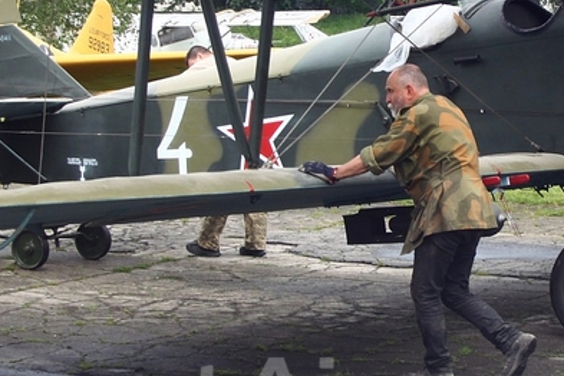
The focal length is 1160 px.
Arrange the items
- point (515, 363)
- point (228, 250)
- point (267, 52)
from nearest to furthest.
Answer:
point (515, 363) → point (267, 52) → point (228, 250)

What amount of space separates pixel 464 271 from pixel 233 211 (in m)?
1.31

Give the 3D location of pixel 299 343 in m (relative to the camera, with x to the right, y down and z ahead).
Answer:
(0.10, 0.90, 6.83)

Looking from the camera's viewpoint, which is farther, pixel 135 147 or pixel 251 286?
pixel 251 286

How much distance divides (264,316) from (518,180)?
1.98 meters

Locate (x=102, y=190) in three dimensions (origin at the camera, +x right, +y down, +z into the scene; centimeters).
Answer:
(-83, 1, 545)

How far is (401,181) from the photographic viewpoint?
19.4ft

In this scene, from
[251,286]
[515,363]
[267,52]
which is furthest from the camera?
[251,286]

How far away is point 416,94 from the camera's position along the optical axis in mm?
5812

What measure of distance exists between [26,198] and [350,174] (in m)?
1.61

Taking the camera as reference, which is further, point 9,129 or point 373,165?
point 9,129

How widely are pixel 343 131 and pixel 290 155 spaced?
47 cm

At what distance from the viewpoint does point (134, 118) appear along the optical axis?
7.55 metres

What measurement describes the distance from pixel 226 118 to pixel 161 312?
1.66m

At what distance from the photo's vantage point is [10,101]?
378 inches

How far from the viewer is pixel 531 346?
18.3 ft

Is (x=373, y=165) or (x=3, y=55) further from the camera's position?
(x=3, y=55)

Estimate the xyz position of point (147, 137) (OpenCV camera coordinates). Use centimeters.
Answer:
(-104, -40, 910)

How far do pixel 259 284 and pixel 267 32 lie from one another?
2798mm

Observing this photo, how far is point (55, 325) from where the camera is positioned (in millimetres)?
7551

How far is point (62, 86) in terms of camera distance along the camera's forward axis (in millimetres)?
10192

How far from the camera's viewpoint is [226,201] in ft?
19.4

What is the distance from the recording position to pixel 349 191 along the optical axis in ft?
21.7
